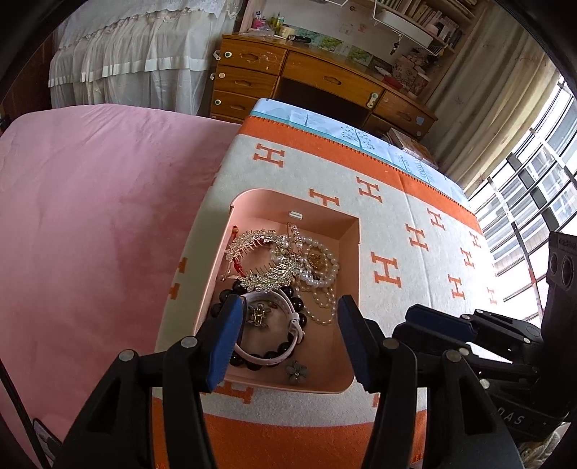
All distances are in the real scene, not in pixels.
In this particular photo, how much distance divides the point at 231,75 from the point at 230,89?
0.088m

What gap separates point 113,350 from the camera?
0.737ft

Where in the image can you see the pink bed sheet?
(90,202)

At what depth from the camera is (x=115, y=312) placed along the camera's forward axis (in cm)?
25.5

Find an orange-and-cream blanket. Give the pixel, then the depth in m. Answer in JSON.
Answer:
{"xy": [397, 217], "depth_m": 0.339}

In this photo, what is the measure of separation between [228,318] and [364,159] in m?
0.410

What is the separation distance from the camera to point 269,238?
22.4 centimetres

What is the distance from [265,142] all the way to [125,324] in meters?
0.366

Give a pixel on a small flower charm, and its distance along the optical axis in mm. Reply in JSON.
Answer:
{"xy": [296, 372], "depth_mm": 179}

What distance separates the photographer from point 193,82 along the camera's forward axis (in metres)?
0.880

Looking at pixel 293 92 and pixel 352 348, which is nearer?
pixel 352 348

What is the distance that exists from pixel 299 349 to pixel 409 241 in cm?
24.7

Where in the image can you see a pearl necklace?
(321, 278)

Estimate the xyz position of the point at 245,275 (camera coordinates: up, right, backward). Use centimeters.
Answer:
(-2.9, -3.8, -20.0)

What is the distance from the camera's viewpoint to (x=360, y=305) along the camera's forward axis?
23.7cm

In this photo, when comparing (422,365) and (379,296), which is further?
(379,296)

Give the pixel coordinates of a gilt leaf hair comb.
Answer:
[267,269]

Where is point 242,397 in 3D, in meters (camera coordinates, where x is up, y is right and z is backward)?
(-0.134, -0.039, -0.158)

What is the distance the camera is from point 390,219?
0.329m

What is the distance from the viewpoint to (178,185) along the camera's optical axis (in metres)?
0.404

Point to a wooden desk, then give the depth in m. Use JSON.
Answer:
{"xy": [325, 79], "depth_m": 0.850}

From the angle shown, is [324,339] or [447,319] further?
[324,339]

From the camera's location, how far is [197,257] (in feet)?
0.700
